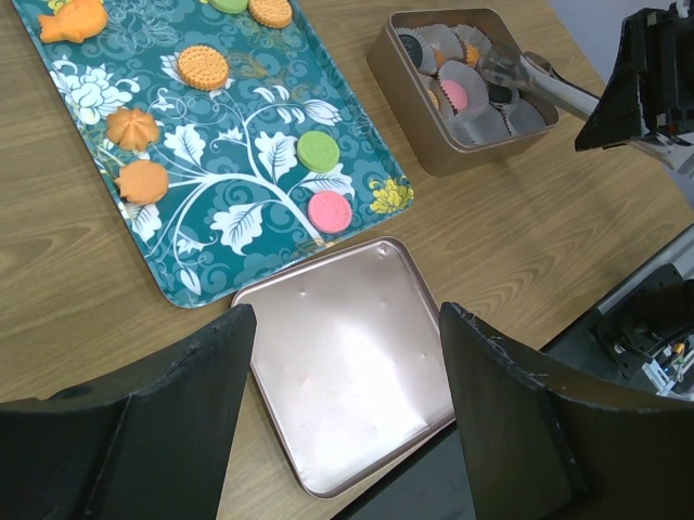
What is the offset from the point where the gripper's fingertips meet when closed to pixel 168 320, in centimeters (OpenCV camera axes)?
(-14.2, 2.7, 18.4)

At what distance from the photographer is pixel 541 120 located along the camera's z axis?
534 millimetres

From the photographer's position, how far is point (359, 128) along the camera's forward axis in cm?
46.0

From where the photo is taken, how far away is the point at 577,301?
0.501m

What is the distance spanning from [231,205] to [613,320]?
17.69 inches

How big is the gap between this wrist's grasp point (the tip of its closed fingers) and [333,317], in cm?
23.6

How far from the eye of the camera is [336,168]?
432 millimetres

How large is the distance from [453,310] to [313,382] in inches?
9.73

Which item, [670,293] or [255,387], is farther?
[670,293]

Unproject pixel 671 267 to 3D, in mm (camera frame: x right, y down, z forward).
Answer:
(439, 5, 574)

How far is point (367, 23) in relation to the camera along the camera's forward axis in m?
0.526

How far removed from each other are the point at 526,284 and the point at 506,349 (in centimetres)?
41.5

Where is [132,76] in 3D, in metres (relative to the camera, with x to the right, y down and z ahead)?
(-0.200, -0.172, 0.385)

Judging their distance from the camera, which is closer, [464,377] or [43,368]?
[464,377]

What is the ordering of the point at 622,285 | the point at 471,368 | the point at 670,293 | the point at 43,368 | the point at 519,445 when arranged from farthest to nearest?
the point at 622,285, the point at 670,293, the point at 43,368, the point at 471,368, the point at 519,445

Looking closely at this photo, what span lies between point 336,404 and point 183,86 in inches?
12.87

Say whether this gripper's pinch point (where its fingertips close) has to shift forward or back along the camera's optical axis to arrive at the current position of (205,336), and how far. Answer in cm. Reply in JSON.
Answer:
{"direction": "back", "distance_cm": 4.1}

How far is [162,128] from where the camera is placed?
379 millimetres

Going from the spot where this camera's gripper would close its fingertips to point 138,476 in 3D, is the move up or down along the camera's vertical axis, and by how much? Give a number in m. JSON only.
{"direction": "down", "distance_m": 0.018}

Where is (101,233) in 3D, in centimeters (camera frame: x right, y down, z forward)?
(-20.0, -2.4, 33.6)

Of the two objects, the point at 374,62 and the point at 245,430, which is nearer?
the point at 245,430

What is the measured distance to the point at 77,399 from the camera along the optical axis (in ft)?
0.227

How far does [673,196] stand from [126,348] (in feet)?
2.494

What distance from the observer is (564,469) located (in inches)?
2.57

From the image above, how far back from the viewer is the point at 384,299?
1.338 ft

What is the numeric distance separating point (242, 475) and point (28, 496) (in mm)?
300

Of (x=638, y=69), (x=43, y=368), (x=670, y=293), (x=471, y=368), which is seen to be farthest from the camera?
(x=670, y=293)
